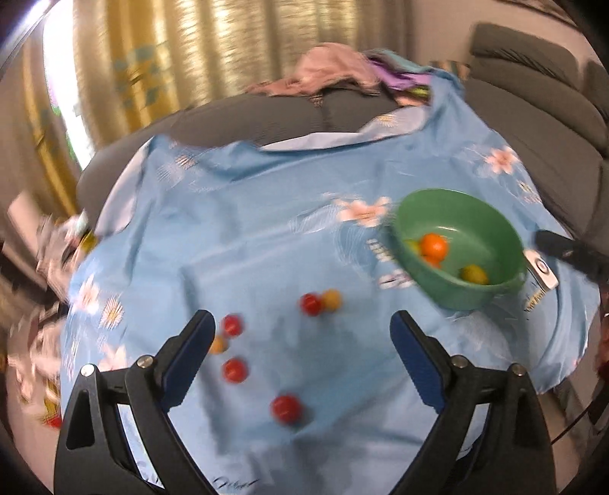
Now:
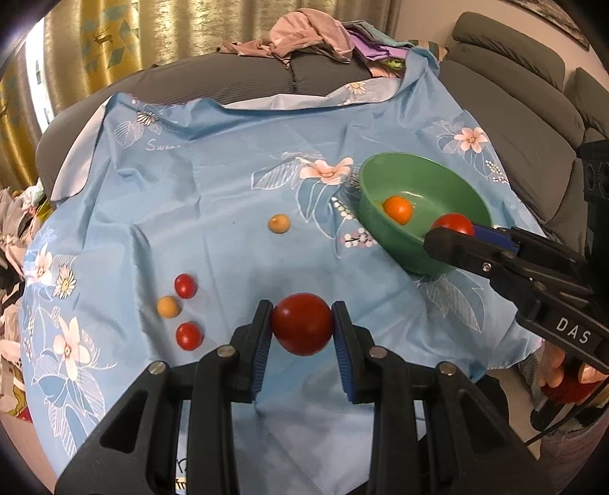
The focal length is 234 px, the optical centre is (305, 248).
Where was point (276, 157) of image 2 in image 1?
[316, 199]
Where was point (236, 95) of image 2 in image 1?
[272, 135]
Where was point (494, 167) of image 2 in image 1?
[526, 187]
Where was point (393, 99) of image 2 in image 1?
[423, 128]
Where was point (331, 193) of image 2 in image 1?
[369, 235]
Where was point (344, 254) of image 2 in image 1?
[383, 295]
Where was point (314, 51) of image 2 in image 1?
[342, 86]
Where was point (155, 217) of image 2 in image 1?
[202, 260]
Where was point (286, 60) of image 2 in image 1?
[316, 97]
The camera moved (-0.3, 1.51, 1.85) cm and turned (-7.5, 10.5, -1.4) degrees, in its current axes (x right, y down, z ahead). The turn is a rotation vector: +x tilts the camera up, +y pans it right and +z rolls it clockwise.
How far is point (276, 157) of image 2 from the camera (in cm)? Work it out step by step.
In image 1: (316, 199)
Lens distortion: too large to triangulate
Estimated depth ≈ 41.9 cm
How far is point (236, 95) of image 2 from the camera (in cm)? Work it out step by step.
In image 1: (272, 135)
Lens distortion: too large to triangulate
Estimated depth ≈ 47.6 cm
